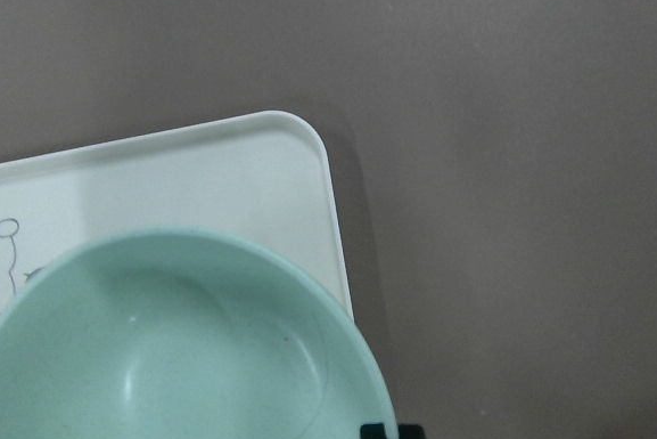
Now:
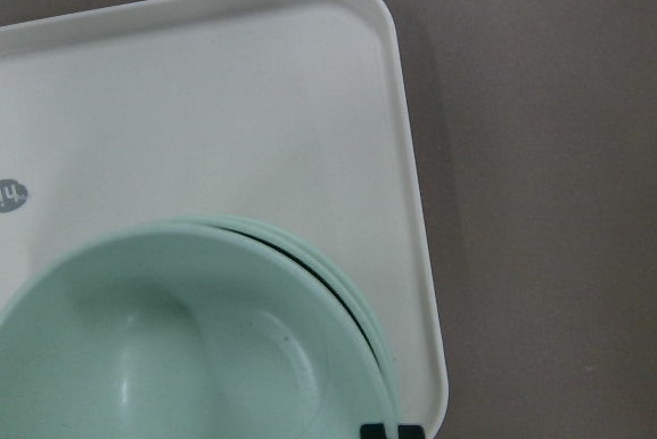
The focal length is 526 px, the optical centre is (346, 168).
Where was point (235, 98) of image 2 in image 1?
[211, 204]
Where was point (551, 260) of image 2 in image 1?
[451, 325]
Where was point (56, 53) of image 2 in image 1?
[81, 172]
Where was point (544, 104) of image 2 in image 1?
[443, 204]
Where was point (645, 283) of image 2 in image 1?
[523, 342]
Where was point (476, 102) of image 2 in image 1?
[391, 203]
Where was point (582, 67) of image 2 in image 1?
[471, 175]
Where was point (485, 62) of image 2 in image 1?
[397, 172]
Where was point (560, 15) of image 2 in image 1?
[453, 134]
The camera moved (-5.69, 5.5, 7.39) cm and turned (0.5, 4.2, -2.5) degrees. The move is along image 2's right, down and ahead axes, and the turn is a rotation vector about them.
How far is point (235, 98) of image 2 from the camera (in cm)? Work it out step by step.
Same point in image 1: (211, 204)
Lens distortion: small
Corrected for the turn = (211, 204) rotated by (-0.5, -4.2, 2.5) degrees = (167, 203)
Parallax in y = 203 - 98 = 105 px
Pixels from centre = 203 - 168 = 35 px
Depth = (focal length × move down - pixels from centre × move ahead) / parallax = (526 × 5.5 - 35 × 7.39) / 105 = (2893 - 258.65) / 105 = 2634.35 / 105 = 25.1 cm
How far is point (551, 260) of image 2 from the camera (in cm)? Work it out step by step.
Same point in image 1: (451, 325)
Lens distortion: small
Corrected for the turn = (451, 325) rotated by (-0.5, -4.2, 2.5) degrees = (405, 332)
Parallax in x = 405 - 551 = -146 px
Pixels from centre = 405 - 346 = 59 px
Depth = (focal length × move right - pixels from centre × move ahead) / parallax = (526 × (-5.69) - 59 × 7.39) / (-146) = (-2992.94 - 436.01) / (-146) = -3428.95 / (-146) = 23.5 cm
